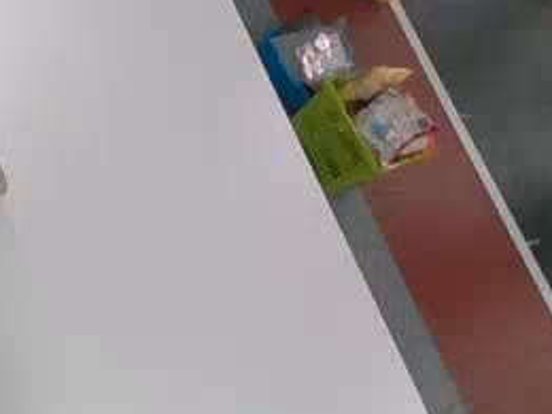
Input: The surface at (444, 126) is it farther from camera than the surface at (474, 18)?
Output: no
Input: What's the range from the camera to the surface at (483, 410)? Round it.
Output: about 217 centimeters
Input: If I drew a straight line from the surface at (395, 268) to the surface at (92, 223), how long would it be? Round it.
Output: about 190 centimeters
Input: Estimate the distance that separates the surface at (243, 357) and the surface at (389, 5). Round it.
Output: about 291 centimeters
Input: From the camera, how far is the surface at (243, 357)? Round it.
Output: about 34 centimeters
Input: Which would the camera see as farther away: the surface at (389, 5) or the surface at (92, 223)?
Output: the surface at (389, 5)
